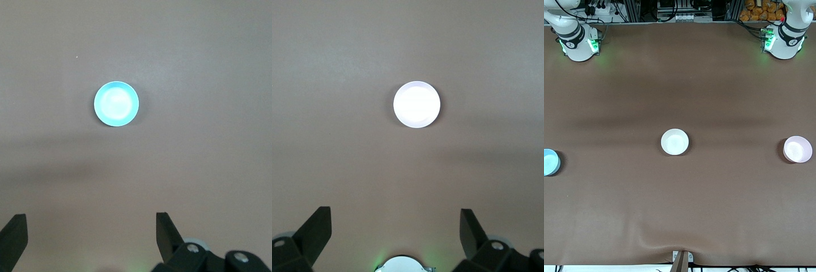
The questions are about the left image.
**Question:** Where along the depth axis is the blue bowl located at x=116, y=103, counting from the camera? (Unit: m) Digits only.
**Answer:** 0.628

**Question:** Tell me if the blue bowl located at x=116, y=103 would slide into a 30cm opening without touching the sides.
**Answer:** Yes.

